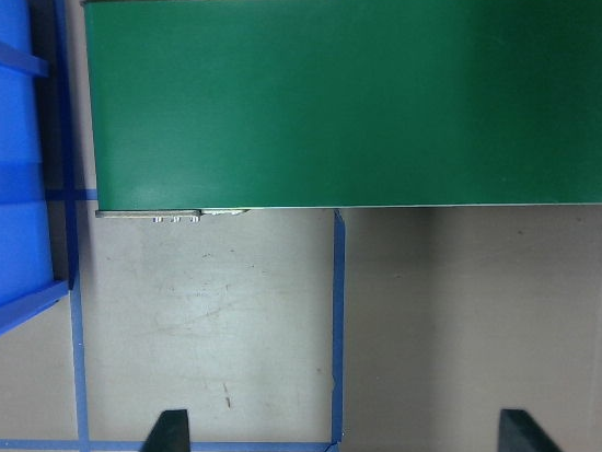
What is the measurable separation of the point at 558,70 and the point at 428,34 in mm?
100

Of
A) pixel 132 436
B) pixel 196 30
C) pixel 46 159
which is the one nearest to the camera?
pixel 196 30

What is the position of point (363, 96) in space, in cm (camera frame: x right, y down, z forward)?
(4.6, -9.5, 37.5)

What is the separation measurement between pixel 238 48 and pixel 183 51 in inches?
1.56

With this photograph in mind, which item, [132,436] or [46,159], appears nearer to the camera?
[46,159]

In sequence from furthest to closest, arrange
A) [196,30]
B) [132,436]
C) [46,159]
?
1. [132,436]
2. [46,159]
3. [196,30]

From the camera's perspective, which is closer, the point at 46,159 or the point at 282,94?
the point at 282,94

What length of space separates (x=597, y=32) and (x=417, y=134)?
149mm

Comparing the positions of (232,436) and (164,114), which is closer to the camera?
(164,114)

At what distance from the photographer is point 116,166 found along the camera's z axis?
0.382m

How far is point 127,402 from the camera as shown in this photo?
478 mm

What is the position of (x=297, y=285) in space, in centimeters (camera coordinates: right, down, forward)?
(-0.3, 5.4, 46.2)

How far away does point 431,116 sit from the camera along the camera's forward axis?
376 millimetres

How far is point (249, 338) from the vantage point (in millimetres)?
469

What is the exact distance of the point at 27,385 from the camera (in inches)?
18.81

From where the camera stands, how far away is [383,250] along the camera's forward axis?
45.6 centimetres

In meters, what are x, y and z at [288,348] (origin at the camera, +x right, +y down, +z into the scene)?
(-0.012, 0.114, 0.469)

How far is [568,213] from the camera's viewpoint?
44.8 centimetres

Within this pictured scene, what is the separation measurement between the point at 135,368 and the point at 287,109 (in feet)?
0.918

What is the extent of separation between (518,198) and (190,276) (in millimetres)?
284

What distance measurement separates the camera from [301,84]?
375mm

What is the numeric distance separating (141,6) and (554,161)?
1.056 ft

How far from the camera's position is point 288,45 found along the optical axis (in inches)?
14.62
